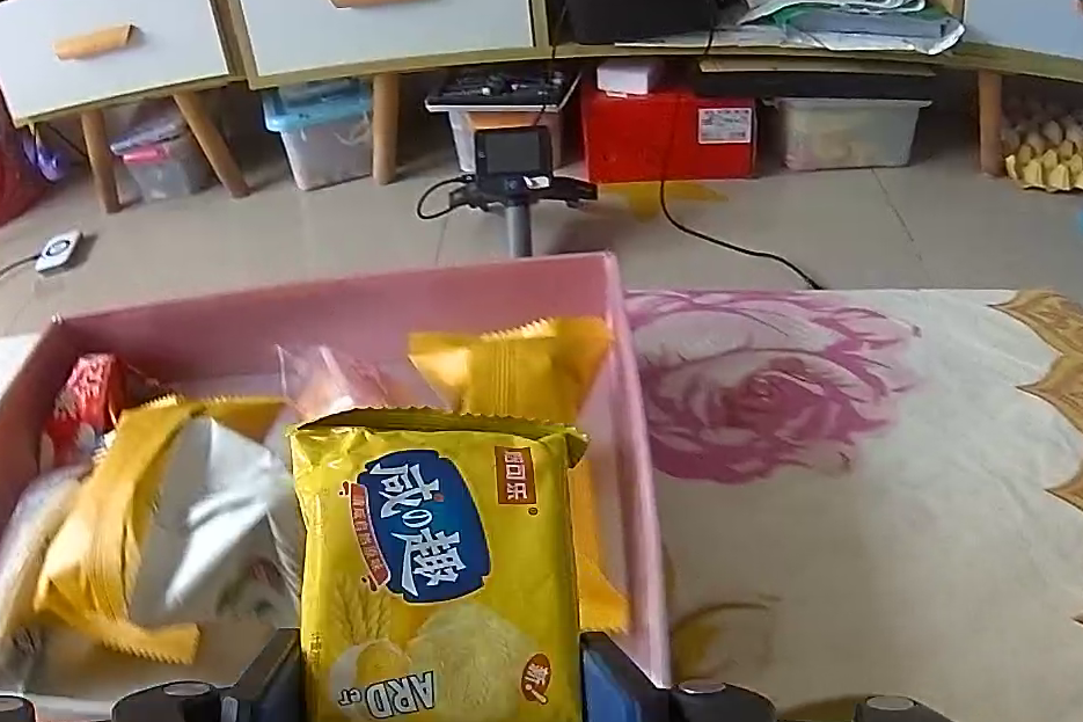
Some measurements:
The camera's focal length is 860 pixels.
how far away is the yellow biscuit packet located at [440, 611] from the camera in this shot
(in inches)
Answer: The depth of the yellow biscuit packet located at [440, 611] is 5 inches.
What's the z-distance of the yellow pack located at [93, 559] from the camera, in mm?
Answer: The camera sees the yellow pack located at [93, 559] at a depth of 256 millimetres.
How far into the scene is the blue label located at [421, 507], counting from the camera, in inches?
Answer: Seen from the camera, the blue label located at [421, 507] lies at a depth of 5 inches.
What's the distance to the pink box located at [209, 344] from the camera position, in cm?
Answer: The pink box located at [209, 344] is at a depth of 36 centimetres.
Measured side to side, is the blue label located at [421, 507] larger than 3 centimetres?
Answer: no
